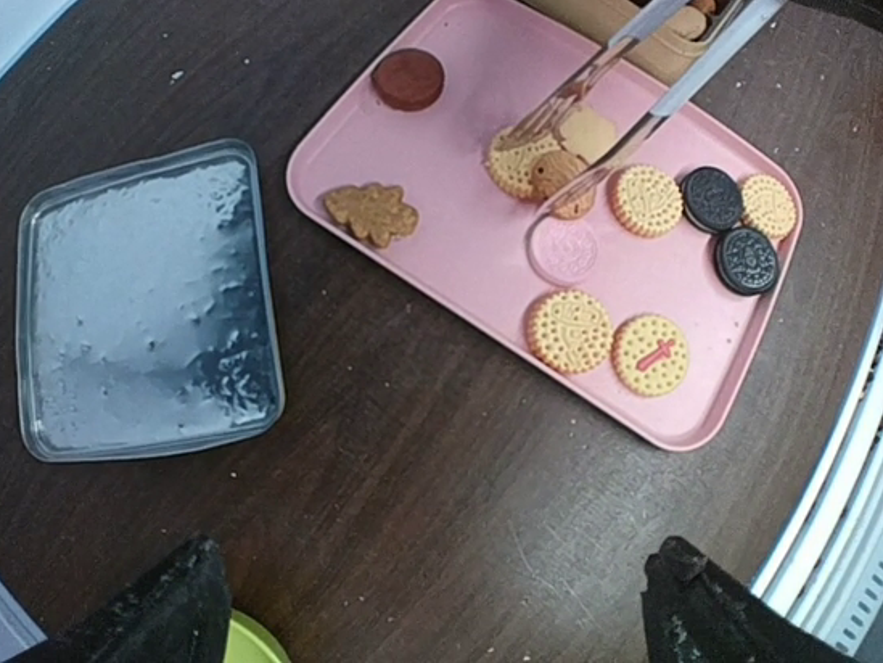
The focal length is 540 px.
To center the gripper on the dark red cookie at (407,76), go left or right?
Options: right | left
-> left
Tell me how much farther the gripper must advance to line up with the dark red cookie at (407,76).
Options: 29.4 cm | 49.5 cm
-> 29.4 cm
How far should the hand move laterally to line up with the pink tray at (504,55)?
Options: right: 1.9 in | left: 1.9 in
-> right: 1.9 in
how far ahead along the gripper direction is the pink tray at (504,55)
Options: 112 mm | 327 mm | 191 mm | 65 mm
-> 327 mm
